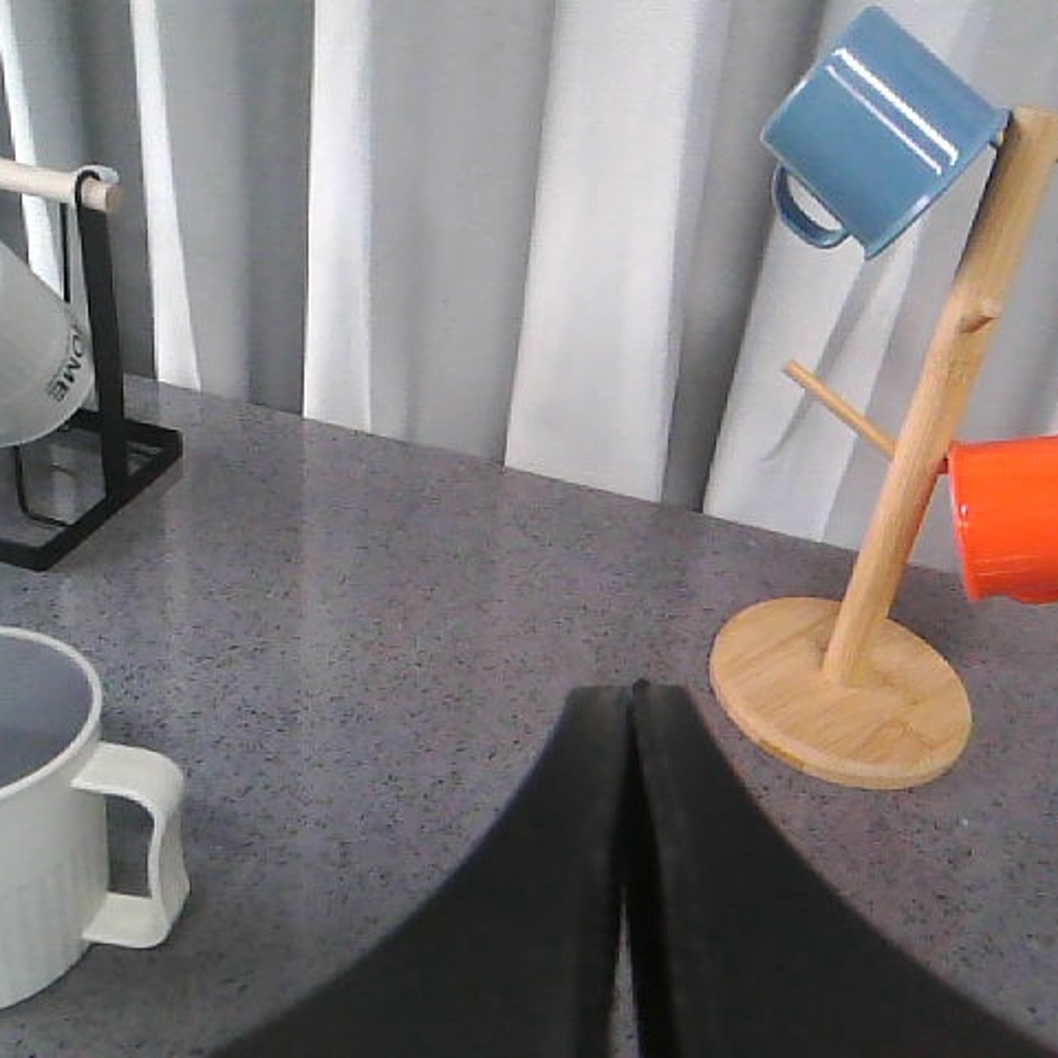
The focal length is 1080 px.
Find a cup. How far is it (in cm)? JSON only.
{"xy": [7, 699], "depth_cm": 37.0}
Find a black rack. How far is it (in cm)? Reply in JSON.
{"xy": [135, 450], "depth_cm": 62.9}
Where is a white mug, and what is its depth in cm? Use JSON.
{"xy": [7, 347], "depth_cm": 47.3}
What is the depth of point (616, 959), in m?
0.072
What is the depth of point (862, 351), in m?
0.611
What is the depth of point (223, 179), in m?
0.659
